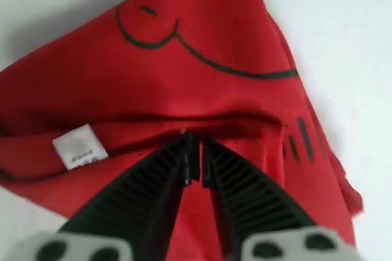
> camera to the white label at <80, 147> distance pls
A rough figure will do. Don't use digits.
fourteen centimetres
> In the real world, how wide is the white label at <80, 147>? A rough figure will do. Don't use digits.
two centimetres
